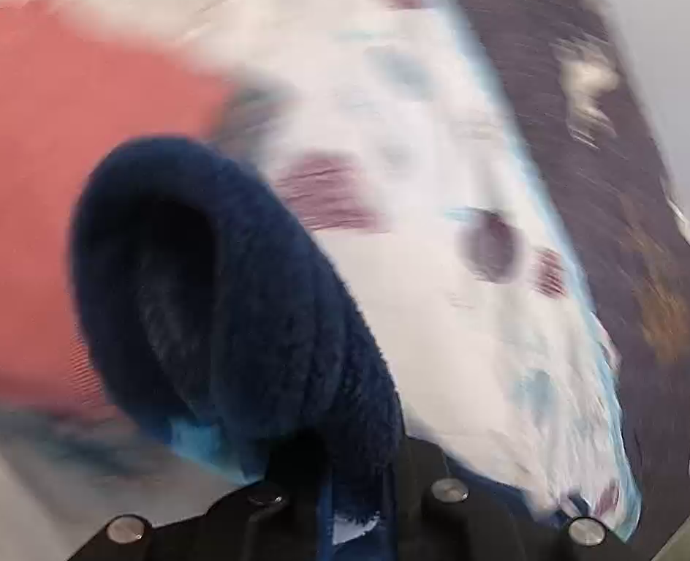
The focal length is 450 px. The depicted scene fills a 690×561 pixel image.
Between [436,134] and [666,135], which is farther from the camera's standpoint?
[666,135]

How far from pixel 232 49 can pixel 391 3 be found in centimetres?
39.6

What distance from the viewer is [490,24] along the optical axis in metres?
0.742

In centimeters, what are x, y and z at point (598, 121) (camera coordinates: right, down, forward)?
(54.5, -35.0, 82.3)

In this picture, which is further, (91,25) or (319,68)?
(319,68)

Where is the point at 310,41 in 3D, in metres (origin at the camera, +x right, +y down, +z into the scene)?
(-0.040, -0.269, 0.457)

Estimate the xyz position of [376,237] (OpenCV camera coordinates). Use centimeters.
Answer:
(2.5, -3.5, 36.2)

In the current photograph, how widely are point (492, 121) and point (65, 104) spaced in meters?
0.647

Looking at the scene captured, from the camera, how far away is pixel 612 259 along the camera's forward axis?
820 millimetres

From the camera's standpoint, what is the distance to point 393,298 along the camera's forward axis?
340mm

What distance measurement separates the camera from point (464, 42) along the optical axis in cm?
70.1

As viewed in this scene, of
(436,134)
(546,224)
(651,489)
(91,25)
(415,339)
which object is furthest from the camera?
(651,489)

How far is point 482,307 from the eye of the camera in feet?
1.943

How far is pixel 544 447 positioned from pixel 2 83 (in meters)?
0.784

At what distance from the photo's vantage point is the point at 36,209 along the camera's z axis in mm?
161

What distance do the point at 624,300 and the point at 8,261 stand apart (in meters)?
1.002

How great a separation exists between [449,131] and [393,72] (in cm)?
12.1

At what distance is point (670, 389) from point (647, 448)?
0.161 metres

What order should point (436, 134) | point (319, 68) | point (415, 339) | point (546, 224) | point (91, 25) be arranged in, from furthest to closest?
point (546, 224), point (436, 134), point (319, 68), point (415, 339), point (91, 25)

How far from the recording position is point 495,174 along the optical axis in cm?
64.7

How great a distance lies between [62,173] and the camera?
6.99 inches

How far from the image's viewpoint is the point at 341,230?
342mm

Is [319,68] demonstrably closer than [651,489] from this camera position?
Yes
